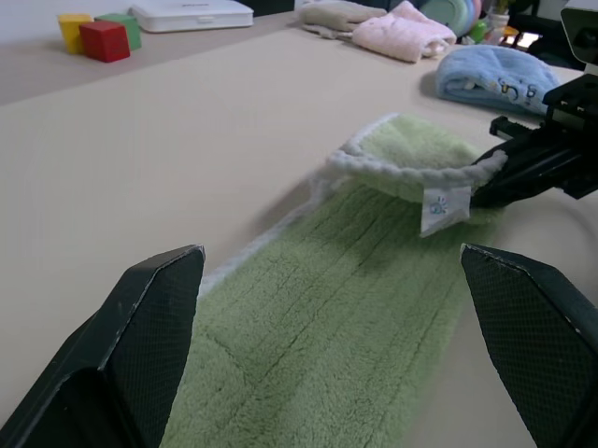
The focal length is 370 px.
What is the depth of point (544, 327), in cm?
6.8
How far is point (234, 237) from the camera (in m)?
0.224
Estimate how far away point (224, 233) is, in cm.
22.7
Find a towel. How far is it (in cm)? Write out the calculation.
Pixel: (404, 35)
Endpoints: (370, 19), (448, 45)
Size in pixels = sqrt((448 - 370)^2 + (45 - 19)^2) = 82 px
Actual size: about 13.8 cm
Distance = focal length * actual size / size in pixels = 370 * 13.8 / 82 = 62.3 cm
